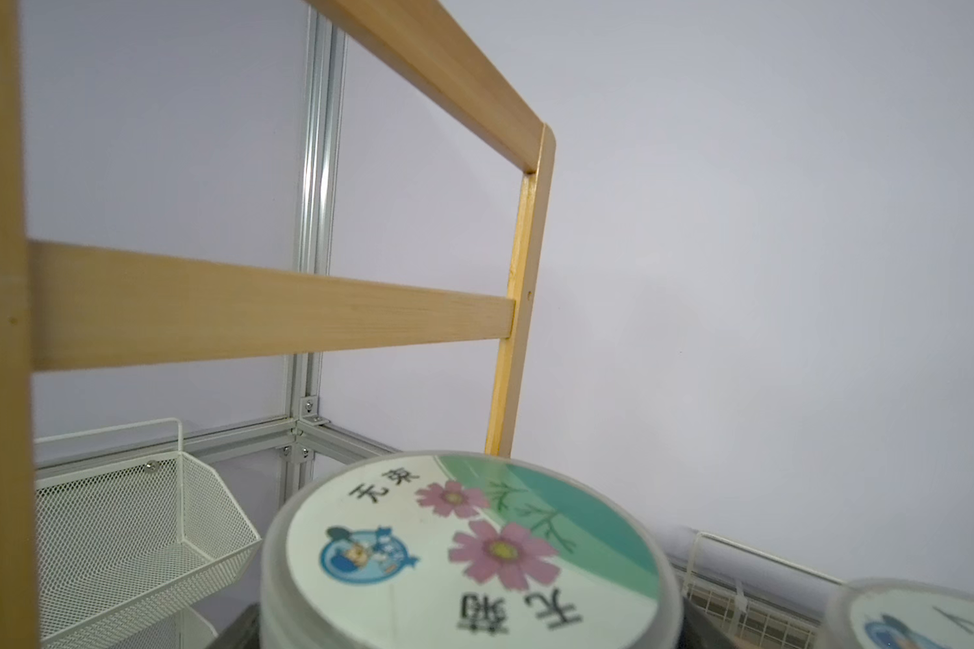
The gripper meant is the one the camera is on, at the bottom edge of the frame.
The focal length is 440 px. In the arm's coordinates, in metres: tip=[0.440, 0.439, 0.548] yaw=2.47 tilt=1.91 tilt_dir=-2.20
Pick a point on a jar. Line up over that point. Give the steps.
Jar: at (467, 554)
Going straight down, the gripper lands at: (464, 623)
Error right in the image ≈ -0.002 m
Error up in the image ≈ -0.010 m, after correcting for the viewing angle (in raw pixels, the point is above the landing spot)
Image right, in the arm's axes = (cos(yaw), sin(yaw)) = (cos(2.47), sin(2.47)) = (-0.783, 0.622)
Image up, in the arm's axes = (-sin(yaw), cos(yaw)) = (-0.622, -0.783)
Move = error right * image right + error up * image up = -0.002 * (-0.783, 0.622) + (-0.010) * (-0.622, -0.783) = (0.008, 0.007) m
Goal = tip + move = (0.440, 0.439) + (0.008, 0.007) = (0.448, 0.446) m
Length of the move = sqrt(0.008^2 + 0.007^2) = 0.011 m
Already lined up (within 0.02 m)? 0.011 < 0.02, so yes
